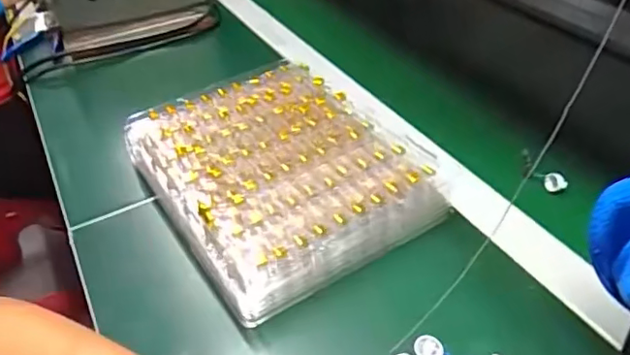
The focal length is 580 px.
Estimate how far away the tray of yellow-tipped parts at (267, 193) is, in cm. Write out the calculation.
Edges: (207, 276), (430, 152)
Real size ≈ 22.6 cm
Apparent size = sqrt((430 - 207)^2 + (276 - 152)^2) = 255 px
Distance = focal length * real size / apparent size = 580 * 22.6 / 255 = 51.4 cm
